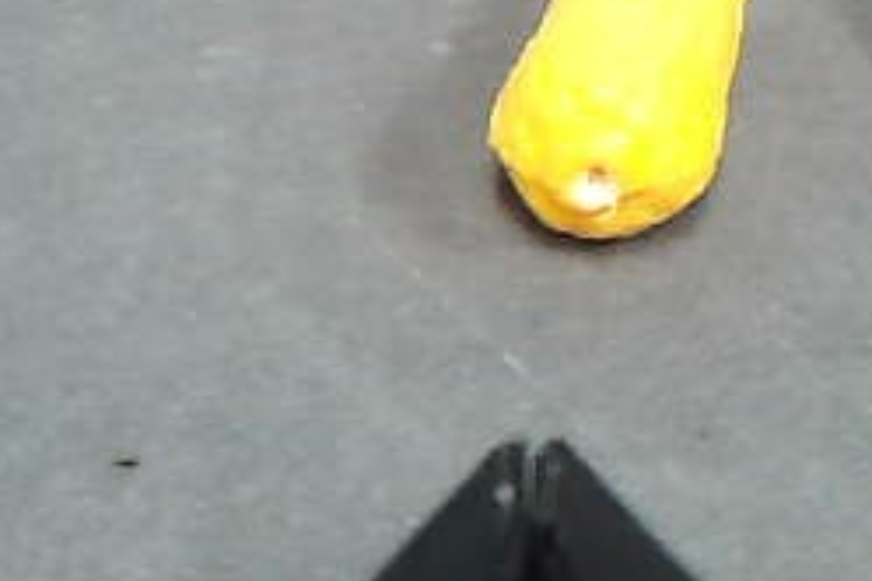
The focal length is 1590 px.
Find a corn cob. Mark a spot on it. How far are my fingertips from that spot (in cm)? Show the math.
Where the fingertips would meet: at (529, 494), depth ≈ 13.3 cm
Corn cob: at (628, 57), depth ≈ 30.7 cm
Forward = object depth − fingertip depth = 30.7 − 13.3 = 17.4 cm
Right of the fingertips ≈ 1.9 cm
Down from the fingertips ≈ -4.9 cm
Distance = √(forward² + right² + down²) = √(17.4² + 1.9² + (-4.9)²) = 18.2 cm
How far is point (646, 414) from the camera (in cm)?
27.9
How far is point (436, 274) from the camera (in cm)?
31.0
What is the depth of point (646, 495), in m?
0.264
